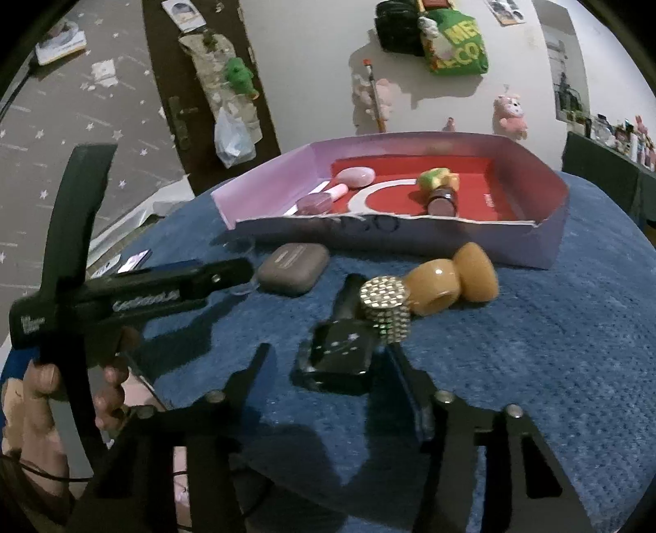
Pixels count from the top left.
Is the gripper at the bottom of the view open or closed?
It's open.
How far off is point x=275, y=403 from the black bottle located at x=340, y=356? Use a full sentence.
The estimated distance from point x=275, y=403 to the black bottle located at x=340, y=356 is 4.5 cm.
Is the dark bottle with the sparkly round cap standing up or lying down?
It is lying down on the blue cloth.
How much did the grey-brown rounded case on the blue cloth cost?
The photo can't show what it cost.
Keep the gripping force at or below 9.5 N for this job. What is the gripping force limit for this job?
9.5 N
